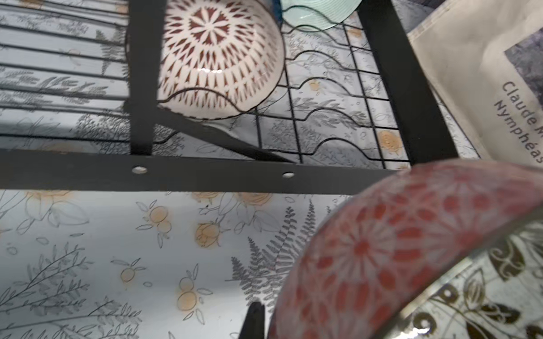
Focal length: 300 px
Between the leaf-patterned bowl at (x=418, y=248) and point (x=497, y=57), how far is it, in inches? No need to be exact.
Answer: Going straight from point (x=497, y=57) to the leaf-patterned bowl at (x=418, y=248) covers 15 in.
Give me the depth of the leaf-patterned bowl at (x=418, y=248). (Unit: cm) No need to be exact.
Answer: The leaf-patterned bowl at (x=418, y=248) has a depth from the camera of 6 cm.
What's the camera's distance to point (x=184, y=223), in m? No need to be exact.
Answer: Looking through the camera, point (x=184, y=223) is about 0.23 m away.
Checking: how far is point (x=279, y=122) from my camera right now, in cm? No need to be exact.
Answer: The camera is separated from point (x=279, y=122) by 29 cm.
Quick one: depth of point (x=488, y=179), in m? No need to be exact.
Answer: In camera coordinates, point (x=488, y=179) has a depth of 0.06 m.
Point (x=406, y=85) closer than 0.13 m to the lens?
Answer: no
